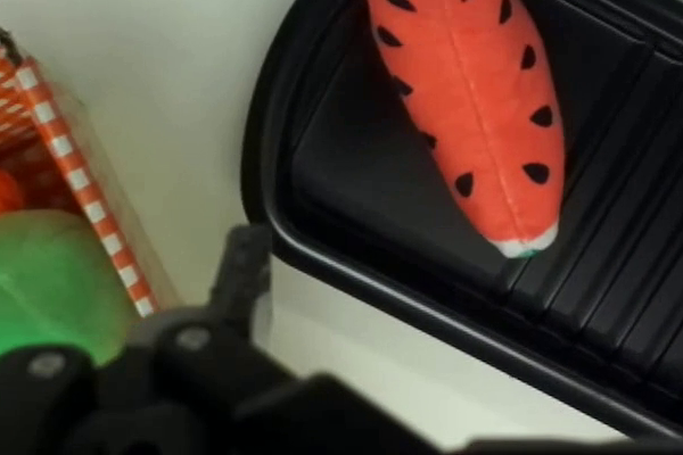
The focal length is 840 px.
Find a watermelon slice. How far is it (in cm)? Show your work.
Position in the image: (469, 77)
Edges: (404, 104), (540, 35)
Size in pixels = √((540 − 404)² + (104 − 35)²) = 153 px
Physical size ≈ 5.3 cm
Depth = focal length × physical size ÷ size in pixels = 840 × 5.3 ÷ 153 = 29.1 cm
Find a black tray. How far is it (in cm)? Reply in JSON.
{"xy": [658, 158], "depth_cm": 33.2}
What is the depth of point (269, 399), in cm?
9.6
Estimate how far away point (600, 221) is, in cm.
33.8
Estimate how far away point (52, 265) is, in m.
0.261
